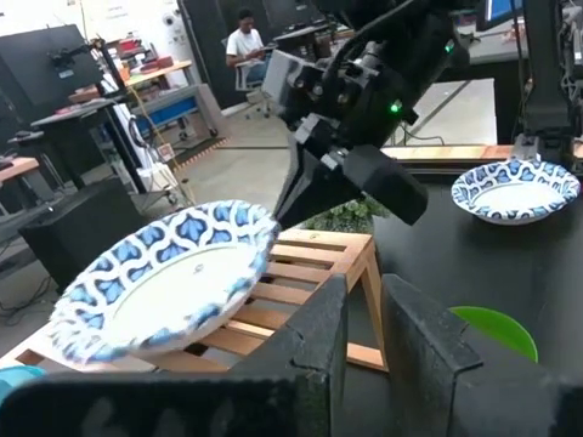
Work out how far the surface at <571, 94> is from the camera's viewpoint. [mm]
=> 544
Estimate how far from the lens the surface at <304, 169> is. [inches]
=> 12
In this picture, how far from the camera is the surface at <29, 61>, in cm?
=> 283
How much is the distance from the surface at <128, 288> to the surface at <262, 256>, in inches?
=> 6
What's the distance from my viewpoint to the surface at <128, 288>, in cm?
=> 37
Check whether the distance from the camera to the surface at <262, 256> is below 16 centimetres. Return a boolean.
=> False
